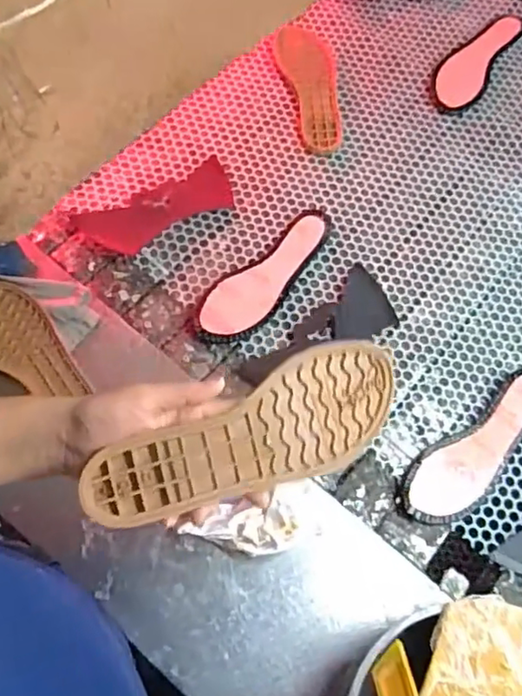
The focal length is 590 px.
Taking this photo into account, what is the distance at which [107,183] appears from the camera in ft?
2.605

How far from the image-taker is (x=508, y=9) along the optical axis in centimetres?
94.1

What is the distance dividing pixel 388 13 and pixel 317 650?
927 millimetres

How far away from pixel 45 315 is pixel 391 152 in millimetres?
529

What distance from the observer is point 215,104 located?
0.855 m

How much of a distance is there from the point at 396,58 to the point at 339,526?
71.7 centimetres

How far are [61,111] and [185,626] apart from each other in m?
0.509

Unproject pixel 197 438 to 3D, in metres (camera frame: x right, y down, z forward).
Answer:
(-0.044, 0.063, 0.416)

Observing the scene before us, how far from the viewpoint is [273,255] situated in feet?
2.476

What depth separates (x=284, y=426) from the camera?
0.436 meters

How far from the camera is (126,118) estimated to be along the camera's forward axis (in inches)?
24.44

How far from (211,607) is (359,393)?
0.942ft

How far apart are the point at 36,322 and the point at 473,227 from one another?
58.0cm

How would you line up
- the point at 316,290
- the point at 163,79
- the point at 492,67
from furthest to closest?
the point at 492,67
the point at 316,290
the point at 163,79

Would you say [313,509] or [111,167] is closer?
[313,509]

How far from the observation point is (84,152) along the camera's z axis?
0.610 meters

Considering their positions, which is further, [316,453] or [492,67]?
[492,67]

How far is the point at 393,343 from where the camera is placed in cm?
73.4

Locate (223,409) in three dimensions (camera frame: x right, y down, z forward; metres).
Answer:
(-0.027, 0.044, 0.423)

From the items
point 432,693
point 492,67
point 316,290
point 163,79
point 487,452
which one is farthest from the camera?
point 492,67

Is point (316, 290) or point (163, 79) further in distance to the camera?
point (316, 290)

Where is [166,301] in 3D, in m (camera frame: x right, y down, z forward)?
(-0.119, -0.059, 0.746)

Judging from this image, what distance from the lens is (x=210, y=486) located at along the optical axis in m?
0.413
